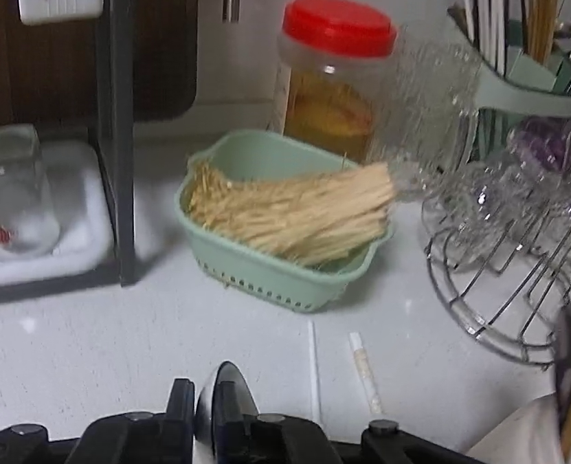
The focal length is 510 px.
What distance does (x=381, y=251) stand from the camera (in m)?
0.437

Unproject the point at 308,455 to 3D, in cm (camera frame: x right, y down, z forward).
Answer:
(0.5, 4.0, 8.7)

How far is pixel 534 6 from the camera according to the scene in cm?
42.5

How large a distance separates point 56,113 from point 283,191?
0.556 ft

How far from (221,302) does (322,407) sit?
0.103 m

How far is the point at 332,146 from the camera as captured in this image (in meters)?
0.416

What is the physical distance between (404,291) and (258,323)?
0.421 feet

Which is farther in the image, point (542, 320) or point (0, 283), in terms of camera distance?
point (542, 320)

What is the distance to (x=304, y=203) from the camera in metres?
0.351

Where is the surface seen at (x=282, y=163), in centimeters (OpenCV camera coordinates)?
(-0.2, -5.6, 42.0)

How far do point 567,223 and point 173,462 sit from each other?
0.425 m

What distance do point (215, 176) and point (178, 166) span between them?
0.108 meters

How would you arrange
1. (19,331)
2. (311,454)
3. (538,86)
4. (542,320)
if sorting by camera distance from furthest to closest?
(538,86) → (542,320) → (19,331) → (311,454)

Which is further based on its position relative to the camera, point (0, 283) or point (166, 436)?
point (0, 283)

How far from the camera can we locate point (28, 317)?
313 mm

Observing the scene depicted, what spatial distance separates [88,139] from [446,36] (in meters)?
0.349

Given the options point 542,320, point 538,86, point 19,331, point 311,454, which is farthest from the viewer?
point 538,86

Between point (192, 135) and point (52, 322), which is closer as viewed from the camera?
point (52, 322)

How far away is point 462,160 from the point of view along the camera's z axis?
1.362 ft

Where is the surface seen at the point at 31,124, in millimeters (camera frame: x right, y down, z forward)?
(-176, -80, 328)

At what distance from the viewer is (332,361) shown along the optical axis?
0.343 m

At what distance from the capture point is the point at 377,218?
13.35 inches

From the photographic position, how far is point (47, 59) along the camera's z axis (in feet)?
1.015
